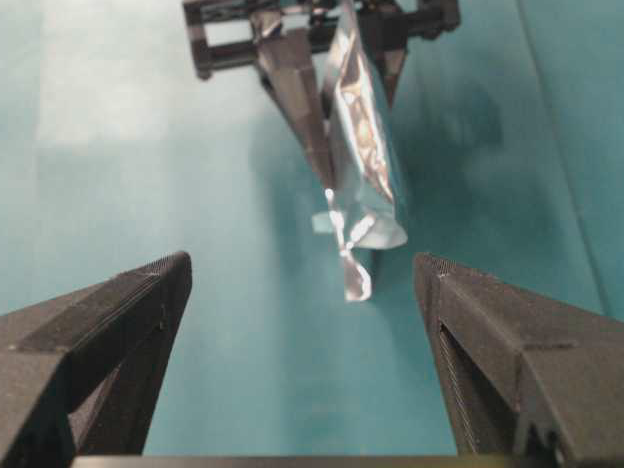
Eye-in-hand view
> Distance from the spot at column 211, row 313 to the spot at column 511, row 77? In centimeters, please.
24.4 cm
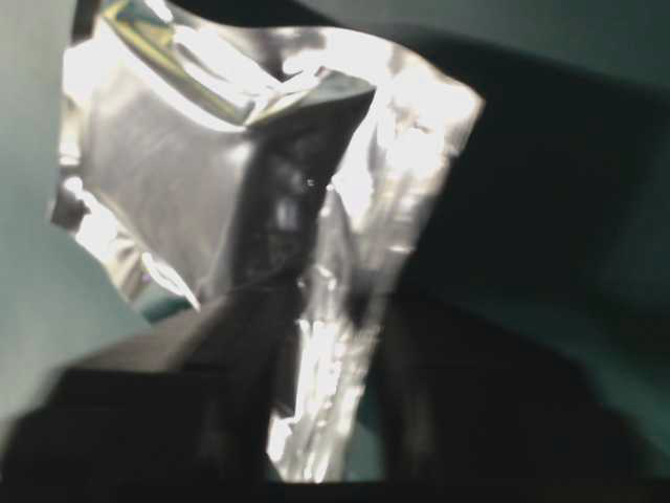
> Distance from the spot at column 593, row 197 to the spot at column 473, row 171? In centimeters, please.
2.6 cm
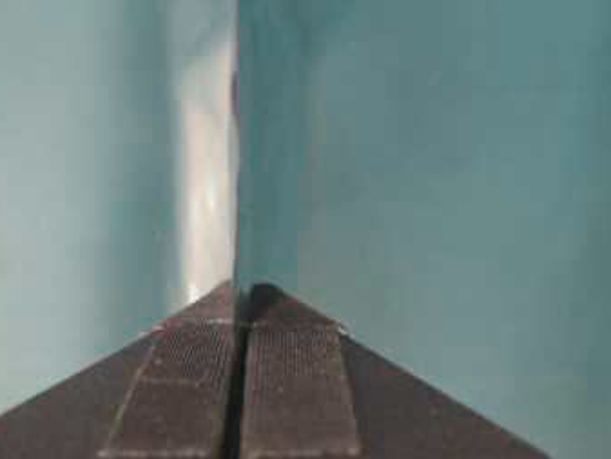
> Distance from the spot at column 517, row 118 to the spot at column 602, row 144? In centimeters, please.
2.1 cm
